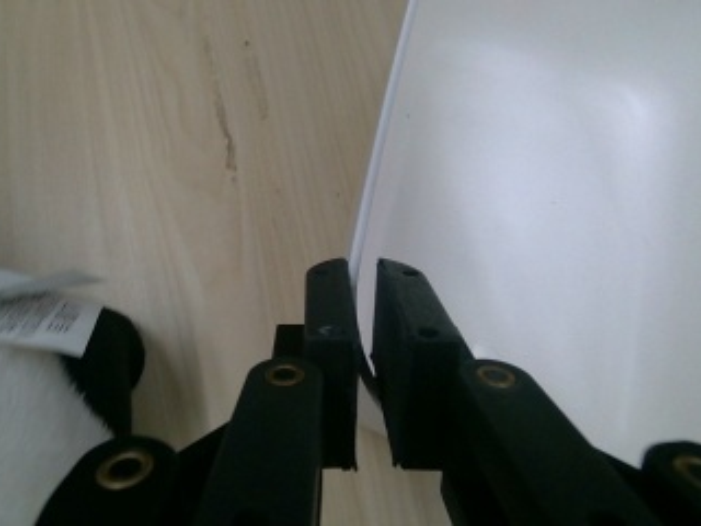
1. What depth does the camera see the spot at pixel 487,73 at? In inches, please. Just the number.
10.5
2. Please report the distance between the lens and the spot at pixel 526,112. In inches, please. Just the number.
10.6
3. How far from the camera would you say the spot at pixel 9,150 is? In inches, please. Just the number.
9.8
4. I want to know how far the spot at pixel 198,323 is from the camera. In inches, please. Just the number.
9.4
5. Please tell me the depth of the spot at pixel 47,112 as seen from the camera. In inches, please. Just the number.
10.1
